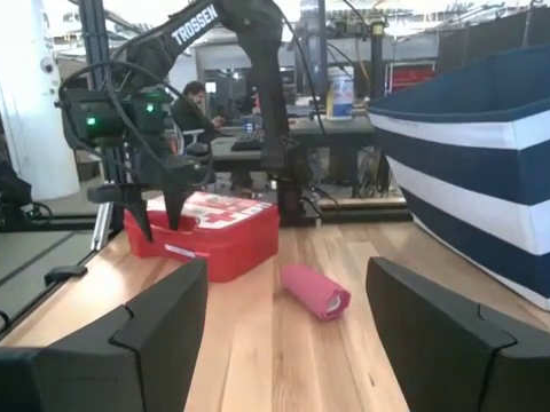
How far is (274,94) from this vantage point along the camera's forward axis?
26.92 inches

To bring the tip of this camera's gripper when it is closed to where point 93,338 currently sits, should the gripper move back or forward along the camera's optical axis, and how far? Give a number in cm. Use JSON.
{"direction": "back", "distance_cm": 5.0}

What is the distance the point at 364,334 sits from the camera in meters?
0.425

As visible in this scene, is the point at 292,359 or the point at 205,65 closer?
the point at 292,359

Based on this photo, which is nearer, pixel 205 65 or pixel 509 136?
pixel 509 136

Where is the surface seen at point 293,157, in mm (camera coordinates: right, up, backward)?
(36, 96, -743)

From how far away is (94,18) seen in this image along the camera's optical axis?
66.7cm

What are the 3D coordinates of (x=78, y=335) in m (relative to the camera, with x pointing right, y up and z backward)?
(-0.033, -0.022, -0.061)

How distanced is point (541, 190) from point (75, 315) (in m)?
0.526

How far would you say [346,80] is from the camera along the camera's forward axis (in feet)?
5.089

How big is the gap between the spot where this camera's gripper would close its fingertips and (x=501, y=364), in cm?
6.0

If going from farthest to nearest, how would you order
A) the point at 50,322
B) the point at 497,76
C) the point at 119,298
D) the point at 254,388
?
the point at 497,76
the point at 119,298
the point at 50,322
the point at 254,388

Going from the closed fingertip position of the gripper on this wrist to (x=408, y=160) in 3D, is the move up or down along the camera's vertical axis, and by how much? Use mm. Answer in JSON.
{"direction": "up", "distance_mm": 75}

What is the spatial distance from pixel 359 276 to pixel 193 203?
1.000ft

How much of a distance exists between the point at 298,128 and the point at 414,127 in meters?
0.945

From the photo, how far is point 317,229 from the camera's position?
29.73 inches

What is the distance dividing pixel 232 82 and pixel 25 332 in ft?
13.116

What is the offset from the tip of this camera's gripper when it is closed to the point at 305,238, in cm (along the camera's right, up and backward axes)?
(5.2, -4.2, -60.0)

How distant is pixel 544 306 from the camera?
0.431 metres

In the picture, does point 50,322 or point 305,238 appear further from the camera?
point 305,238

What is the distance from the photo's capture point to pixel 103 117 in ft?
1.529

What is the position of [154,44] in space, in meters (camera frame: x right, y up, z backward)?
(-0.163, 0.219, -0.493)

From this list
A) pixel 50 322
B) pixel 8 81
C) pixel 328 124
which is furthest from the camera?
pixel 8 81

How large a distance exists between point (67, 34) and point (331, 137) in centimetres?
365.7

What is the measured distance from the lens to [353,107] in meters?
1.584

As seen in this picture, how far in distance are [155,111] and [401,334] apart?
49.1cm

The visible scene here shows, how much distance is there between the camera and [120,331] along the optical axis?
2.43 inches
